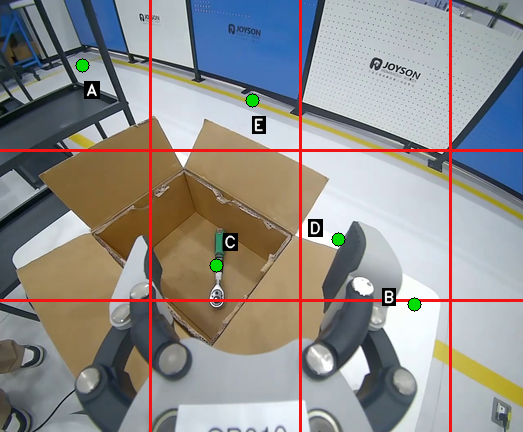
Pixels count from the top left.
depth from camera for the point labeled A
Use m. It's 2.136 m away.
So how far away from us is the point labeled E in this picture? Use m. 2.246 m.
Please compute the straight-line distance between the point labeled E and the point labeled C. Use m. approx 2.309 m
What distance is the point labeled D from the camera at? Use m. That's 0.553 m.
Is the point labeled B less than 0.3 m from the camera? no
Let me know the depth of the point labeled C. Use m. Roughly 0.469 m.
